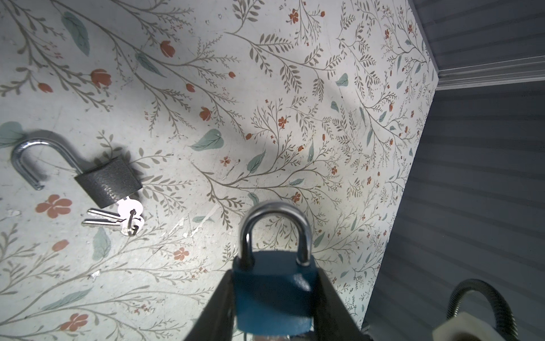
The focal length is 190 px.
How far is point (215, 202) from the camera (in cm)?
21.2
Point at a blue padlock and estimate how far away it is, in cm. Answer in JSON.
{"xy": [275, 277], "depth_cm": 7.7}
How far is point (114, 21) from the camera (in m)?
0.14
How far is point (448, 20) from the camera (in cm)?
41.8
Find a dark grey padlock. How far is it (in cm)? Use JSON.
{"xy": [108, 182], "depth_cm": 14.5}
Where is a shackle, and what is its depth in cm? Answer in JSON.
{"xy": [269, 207], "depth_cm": 7.7}
